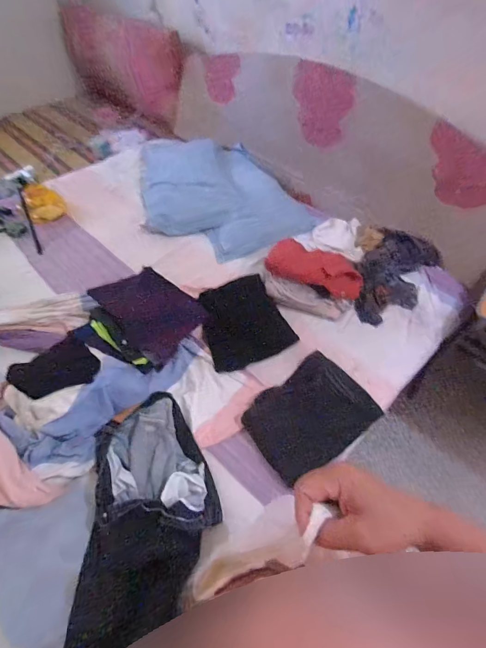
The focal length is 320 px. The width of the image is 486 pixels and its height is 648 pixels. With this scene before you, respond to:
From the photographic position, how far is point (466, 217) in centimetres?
118.5

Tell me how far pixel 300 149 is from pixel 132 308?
3.594ft

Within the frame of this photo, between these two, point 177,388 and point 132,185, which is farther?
point 132,185

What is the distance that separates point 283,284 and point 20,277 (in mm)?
971

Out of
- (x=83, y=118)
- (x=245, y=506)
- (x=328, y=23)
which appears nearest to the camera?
(x=245, y=506)

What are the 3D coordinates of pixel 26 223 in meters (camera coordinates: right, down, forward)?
(-0.915, -0.427, 1.361)

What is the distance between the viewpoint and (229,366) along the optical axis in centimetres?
100.3

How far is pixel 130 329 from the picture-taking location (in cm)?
96.0

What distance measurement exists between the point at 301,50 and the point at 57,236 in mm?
1322

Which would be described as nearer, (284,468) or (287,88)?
(284,468)

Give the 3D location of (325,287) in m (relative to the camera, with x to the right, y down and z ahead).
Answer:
(0.281, -0.124, 1.102)

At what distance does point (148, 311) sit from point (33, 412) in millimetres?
396

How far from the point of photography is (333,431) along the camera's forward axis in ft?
2.887

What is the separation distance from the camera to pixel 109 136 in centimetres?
208.9

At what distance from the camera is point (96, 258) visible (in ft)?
4.161

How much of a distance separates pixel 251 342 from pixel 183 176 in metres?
0.934

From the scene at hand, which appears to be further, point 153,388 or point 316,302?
point 316,302

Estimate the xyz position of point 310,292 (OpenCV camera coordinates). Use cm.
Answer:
(23.1, -10.8, 109.7)

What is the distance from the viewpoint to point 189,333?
102.5 centimetres

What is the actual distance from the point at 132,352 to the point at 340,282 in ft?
2.350

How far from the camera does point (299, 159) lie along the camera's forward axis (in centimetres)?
151.5

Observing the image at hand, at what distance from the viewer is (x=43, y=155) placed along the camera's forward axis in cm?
198.2

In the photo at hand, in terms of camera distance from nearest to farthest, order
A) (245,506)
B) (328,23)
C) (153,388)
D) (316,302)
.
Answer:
(245,506) → (153,388) → (316,302) → (328,23)
